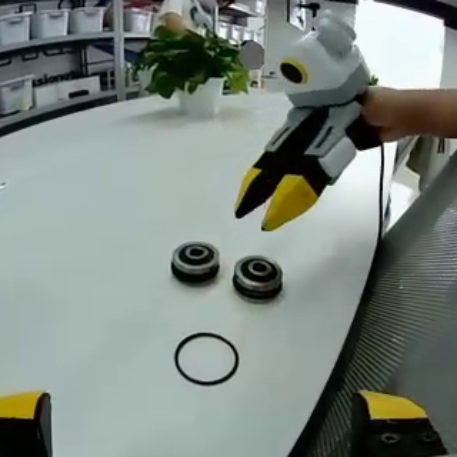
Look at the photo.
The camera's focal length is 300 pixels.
Prompt: For a two-finger grasp, how wide is the small metal wheel seen at (196, 260)?
Response: 4.1cm

Prompt: Give me the range from the camera to the green plant seen at (183, 62).
Response: 74.5cm

Prompt: Which of the white pot seen at (199, 104) and the small metal wheel seen at (196, 260) is at the greater distance from the camera?
Response: the white pot

